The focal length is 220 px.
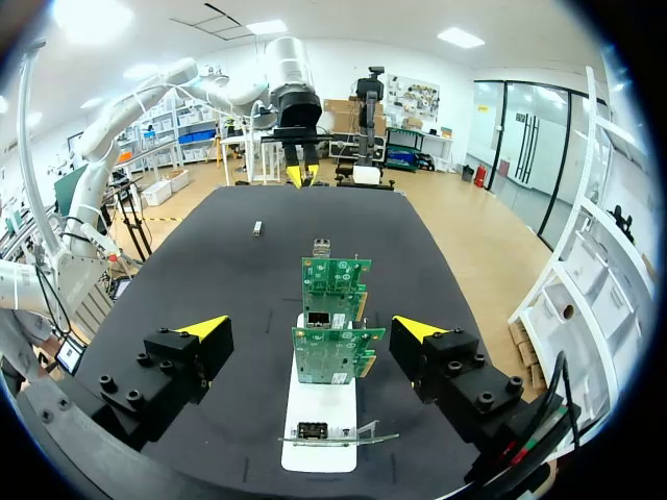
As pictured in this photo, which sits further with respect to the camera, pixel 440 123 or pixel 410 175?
pixel 440 123

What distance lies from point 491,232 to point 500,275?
81.7cm

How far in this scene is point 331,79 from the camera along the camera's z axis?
10.906 feet

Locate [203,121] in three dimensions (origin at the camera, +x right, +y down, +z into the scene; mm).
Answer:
(-2141, -2255, 3225)

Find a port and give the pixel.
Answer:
(319, 319)

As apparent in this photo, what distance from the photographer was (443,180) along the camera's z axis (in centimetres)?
335.7

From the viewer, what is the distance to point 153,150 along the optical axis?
2.38 m

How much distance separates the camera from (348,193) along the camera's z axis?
0.70 m

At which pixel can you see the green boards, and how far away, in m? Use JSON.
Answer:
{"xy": [337, 351], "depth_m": 0.159}

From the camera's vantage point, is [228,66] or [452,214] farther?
[228,66]

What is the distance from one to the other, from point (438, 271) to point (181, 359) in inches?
17.98

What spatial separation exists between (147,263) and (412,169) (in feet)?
13.00

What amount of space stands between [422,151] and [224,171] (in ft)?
12.76

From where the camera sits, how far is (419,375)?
70mm

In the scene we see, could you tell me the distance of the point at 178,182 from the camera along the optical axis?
9.354ft

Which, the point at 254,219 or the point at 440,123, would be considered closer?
the point at 254,219

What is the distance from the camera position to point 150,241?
1.78 metres

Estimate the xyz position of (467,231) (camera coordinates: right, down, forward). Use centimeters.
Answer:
(159.4, -11.6, 198.0)

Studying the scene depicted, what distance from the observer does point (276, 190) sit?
0.71 metres
